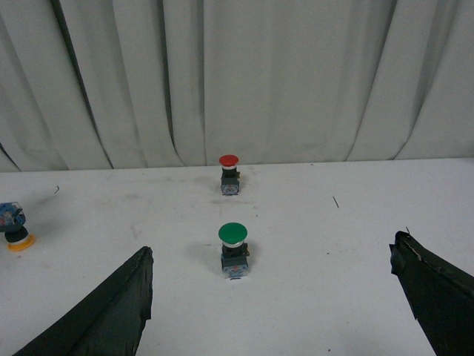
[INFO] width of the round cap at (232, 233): 4 cm
